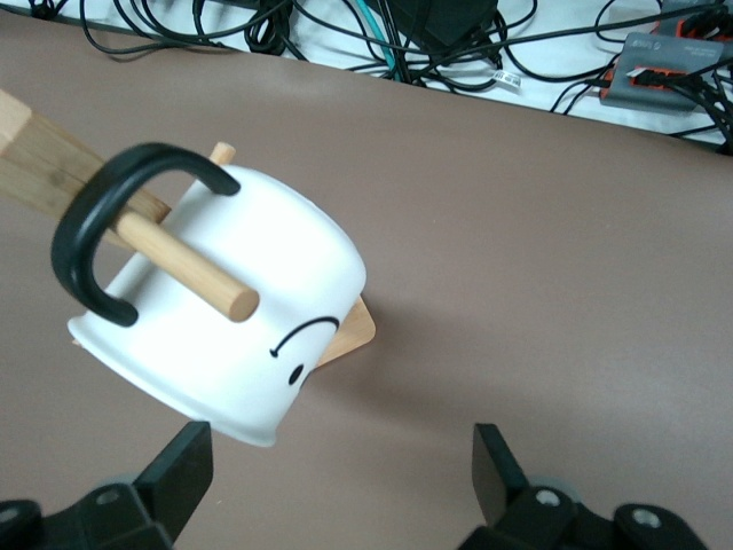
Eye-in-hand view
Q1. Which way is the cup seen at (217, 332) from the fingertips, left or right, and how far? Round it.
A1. About 4 centimeters to the left, I think.

